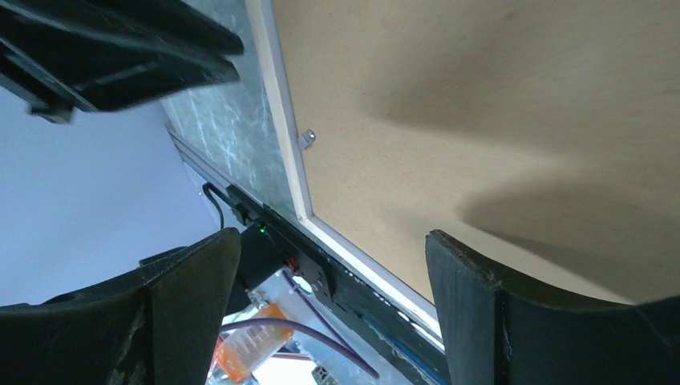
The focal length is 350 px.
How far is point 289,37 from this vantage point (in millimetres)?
174

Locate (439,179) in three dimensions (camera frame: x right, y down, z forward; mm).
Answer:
(42, -5, 156)

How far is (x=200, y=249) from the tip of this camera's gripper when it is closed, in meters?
0.056

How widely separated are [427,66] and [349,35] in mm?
40

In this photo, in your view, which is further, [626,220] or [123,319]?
[626,220]

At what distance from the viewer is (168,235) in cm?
66.3

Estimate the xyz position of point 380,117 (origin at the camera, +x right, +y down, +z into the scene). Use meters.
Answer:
(0.016, -0.034, 0.161)

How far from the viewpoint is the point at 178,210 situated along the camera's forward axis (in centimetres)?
65.3

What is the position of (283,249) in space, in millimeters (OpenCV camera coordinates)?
(-73, 68, 403)

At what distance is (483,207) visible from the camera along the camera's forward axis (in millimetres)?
147

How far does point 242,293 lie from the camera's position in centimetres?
37.2

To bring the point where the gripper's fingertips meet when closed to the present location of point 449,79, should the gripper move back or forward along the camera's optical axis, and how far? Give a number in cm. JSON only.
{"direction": "back", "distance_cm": 2.4}

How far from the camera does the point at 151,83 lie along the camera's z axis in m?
0.192

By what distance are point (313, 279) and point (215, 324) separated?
10.92 inches

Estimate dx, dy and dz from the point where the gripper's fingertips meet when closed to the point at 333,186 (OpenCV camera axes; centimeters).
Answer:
(-0.2, -2.2, 8.1)

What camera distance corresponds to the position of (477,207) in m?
0.149

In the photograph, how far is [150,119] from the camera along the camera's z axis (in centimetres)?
54.4

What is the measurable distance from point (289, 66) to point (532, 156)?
0.427 ft

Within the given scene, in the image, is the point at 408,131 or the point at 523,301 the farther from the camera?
the point at 408,131

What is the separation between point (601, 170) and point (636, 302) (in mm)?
50

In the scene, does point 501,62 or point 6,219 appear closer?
point 501,62

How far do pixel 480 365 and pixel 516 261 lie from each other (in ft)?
0.235

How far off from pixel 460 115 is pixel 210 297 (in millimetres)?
110

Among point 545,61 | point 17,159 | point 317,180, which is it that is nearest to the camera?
point 545,61

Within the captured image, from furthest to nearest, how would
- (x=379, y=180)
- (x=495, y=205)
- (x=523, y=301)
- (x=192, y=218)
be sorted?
1. (x=192, y=218)
2. (x=379, y=180)
3. (x=495, y=205)
4. (x=523, y=301)

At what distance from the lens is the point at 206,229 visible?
2.373 feet

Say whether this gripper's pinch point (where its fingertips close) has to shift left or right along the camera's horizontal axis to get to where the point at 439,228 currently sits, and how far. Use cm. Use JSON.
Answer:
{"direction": "right", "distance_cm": 5.2}
